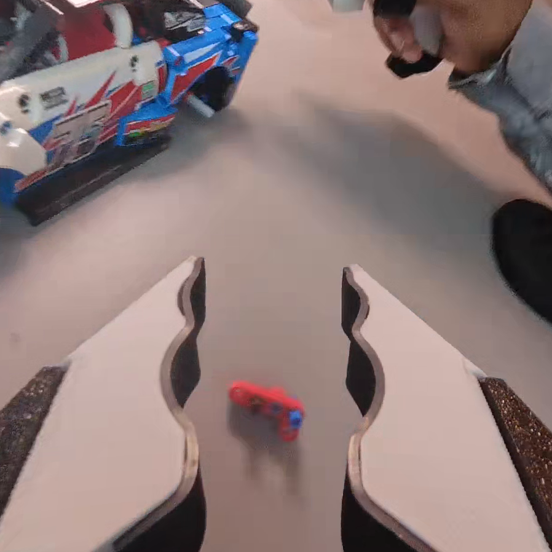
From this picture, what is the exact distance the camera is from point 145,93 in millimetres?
249

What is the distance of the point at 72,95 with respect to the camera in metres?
0.21

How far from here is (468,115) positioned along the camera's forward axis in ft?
1.69

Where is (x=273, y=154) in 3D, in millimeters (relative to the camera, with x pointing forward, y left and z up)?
(323, 1, 74)

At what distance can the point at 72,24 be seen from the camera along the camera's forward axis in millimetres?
202

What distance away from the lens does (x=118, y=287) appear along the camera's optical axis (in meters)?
0.21

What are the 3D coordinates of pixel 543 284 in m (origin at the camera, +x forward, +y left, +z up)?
(0.335, -0.181, -0.008)

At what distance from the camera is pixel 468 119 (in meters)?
0.51

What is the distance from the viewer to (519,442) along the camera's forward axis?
0.254ft

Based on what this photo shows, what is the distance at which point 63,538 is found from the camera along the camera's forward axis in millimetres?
62

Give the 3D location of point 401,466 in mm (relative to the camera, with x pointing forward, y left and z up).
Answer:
(73, -19, -30)

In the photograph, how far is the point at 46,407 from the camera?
84 mm
